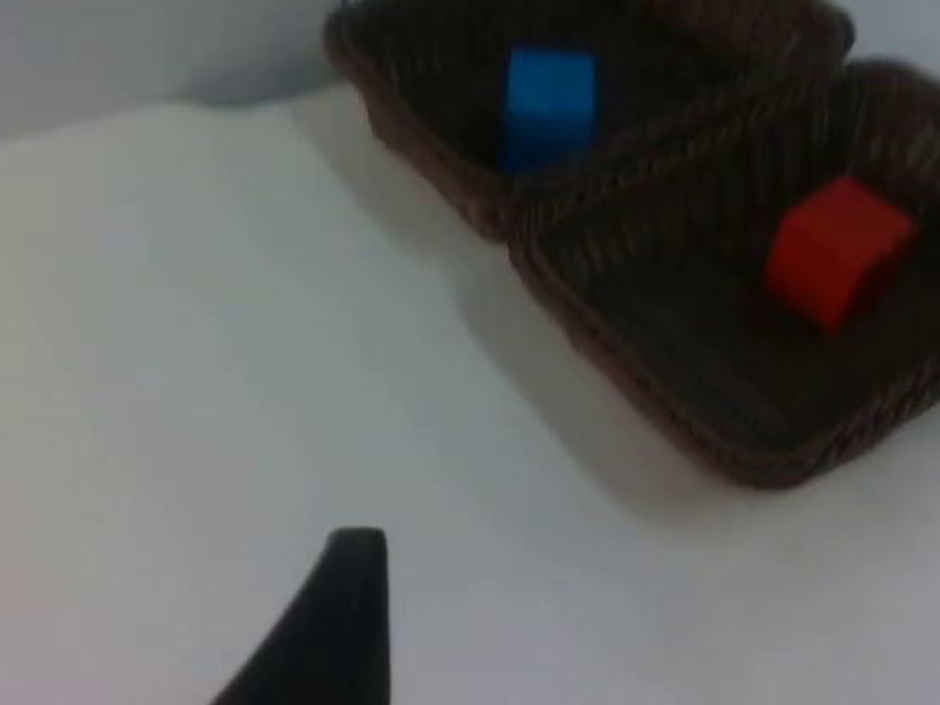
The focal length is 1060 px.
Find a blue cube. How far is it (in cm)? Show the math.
Pixel: (551, 103)
Edges: (504, 110), (595, 110)
Size in the image = 595 - 504 = 91 px
Actual size ≈ 5.0 cm
Depth = focal length * actual size / size in the image = 1060 * 5.0 / 91 = 58.2 cm
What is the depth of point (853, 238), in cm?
53.9
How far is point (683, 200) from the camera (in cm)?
59.3
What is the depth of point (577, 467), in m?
0.523
